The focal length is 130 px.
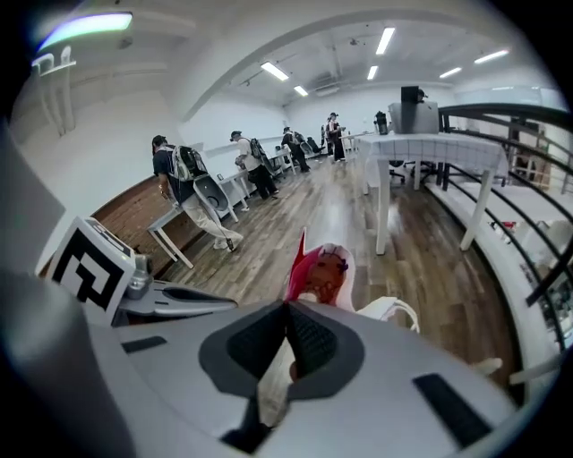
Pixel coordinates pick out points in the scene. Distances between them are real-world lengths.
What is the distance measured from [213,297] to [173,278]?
211.2cm

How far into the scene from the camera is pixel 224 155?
2.750m

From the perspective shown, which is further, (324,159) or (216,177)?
(324,159)

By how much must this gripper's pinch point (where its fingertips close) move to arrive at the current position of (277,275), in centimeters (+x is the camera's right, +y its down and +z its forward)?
(-8.0, 30.2, 95.2)

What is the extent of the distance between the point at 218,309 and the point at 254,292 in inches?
37.64

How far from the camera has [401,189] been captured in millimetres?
1423

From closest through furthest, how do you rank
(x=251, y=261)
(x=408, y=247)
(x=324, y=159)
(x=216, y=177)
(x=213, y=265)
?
1. (x=408, y=247)
2. (x=251, y=261)
3. (x=213, y=265)
4. (x=216, y=177)
5. (x=324, y=159)

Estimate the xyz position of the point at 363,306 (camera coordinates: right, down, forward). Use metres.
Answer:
(0.416, 0.417, 0.637)

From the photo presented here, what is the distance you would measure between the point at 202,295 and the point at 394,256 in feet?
3.549

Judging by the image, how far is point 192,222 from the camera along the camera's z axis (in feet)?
7.174

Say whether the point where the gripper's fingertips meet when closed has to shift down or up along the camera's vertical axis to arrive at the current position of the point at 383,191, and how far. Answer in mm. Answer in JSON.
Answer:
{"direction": "up", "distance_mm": 256}

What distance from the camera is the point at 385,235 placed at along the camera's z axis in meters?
0.758

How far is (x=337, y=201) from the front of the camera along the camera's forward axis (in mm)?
1696

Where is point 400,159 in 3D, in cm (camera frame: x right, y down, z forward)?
(50.9, -32.3, 46.3)

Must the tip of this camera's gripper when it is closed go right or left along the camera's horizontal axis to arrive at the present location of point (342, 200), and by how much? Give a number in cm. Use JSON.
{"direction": "right", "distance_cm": 71.7}

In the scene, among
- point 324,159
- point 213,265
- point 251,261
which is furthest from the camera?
point 324,159

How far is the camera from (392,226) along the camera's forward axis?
1.012 metres

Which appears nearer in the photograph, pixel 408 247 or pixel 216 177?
pixel 408 247

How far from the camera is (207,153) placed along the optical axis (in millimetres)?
2377

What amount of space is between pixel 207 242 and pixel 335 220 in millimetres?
1959

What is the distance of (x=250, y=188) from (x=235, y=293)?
9.837ft

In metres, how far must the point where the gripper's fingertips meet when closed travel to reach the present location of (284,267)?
1.029

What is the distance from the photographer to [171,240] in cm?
187.7

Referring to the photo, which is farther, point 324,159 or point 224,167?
point 324,159

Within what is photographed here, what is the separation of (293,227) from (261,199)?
5.104ft

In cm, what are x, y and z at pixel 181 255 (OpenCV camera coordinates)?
(-137.2, 31.3, 146.7)

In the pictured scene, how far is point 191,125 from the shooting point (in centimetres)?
194.3
